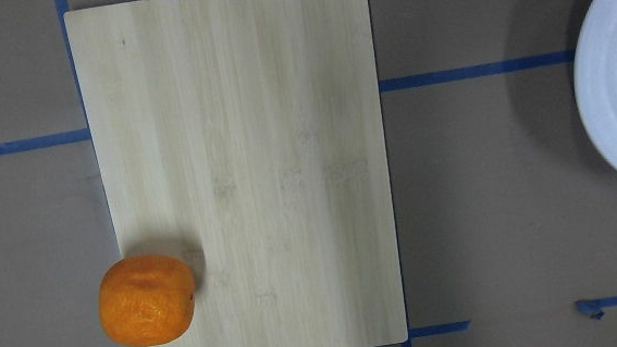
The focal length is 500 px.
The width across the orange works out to 7.2 cm.
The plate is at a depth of 40.4 cm.
